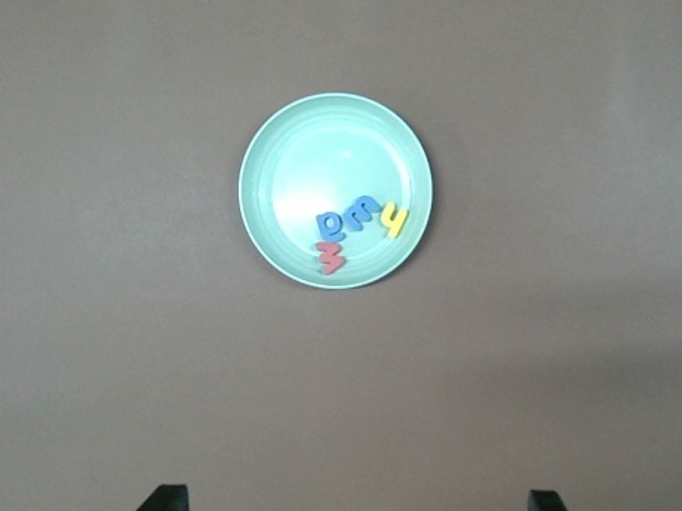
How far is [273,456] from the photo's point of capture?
63.6 centimetres

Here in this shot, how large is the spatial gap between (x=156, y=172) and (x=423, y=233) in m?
0.293

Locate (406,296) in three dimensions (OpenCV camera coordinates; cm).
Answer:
(7.2, 4.5, 61.9)

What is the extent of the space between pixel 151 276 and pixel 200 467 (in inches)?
8.65

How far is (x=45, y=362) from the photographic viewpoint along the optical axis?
2.163 feet

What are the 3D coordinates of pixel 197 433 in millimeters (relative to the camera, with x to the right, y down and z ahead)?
(-159, 199, 644)

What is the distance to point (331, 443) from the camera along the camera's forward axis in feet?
2.065

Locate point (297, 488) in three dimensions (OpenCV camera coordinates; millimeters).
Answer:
(-49, 262, 634)

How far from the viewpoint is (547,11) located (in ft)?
1.974

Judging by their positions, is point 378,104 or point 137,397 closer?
point 378,104

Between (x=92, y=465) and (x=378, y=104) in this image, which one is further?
(x=92, y=465)

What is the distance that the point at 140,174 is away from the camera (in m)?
0.646

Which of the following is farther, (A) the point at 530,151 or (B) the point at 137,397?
(B) the point at 137,397

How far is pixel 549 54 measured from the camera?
602mm

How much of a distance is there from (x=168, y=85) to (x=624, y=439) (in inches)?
24.74

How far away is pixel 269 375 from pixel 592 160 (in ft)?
1.377

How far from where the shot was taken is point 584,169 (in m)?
0.599

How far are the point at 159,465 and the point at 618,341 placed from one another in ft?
1.739

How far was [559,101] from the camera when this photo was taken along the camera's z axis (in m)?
0.601

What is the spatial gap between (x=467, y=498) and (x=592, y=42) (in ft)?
1.681

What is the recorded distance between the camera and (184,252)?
642 mm
